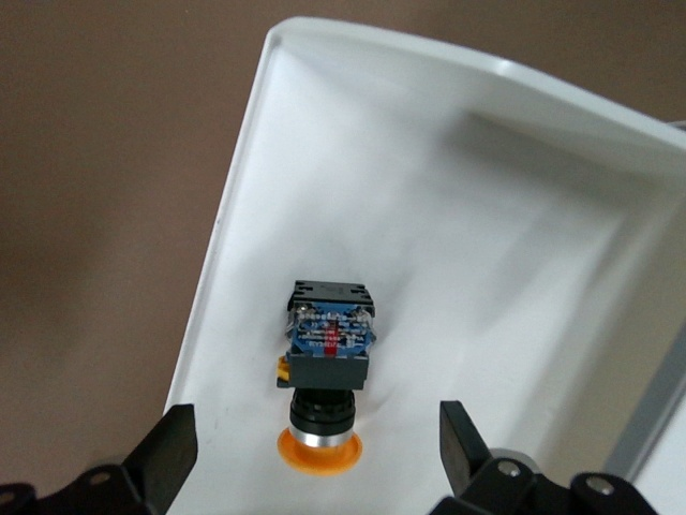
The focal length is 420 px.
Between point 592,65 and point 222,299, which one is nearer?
point 222,299

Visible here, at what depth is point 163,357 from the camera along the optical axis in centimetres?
43.4

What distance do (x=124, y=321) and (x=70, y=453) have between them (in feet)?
0.56

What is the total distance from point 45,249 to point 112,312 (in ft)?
0.28

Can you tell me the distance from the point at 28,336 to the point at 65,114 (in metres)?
0.22

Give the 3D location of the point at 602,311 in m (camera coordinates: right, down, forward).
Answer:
(0.121, 0.025, 0.194)

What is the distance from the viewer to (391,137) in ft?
0.59

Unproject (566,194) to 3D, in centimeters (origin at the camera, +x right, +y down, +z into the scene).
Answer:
(10.0, -2.9, 18.6)

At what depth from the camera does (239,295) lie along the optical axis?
0.19 metres

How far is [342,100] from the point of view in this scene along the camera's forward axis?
6.78 inches

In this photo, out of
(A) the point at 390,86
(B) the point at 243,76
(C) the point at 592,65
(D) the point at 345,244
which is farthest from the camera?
(C) the point at 592,65

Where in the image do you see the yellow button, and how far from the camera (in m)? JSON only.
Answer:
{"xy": [324, 370], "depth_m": 0.177}

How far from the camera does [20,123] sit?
363 mm

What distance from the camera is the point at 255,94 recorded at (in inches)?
6.40

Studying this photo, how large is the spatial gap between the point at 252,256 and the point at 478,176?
0.351ft

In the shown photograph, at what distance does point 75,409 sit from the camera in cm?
43.8

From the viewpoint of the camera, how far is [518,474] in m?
0.10

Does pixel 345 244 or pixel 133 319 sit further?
pixel 133 319
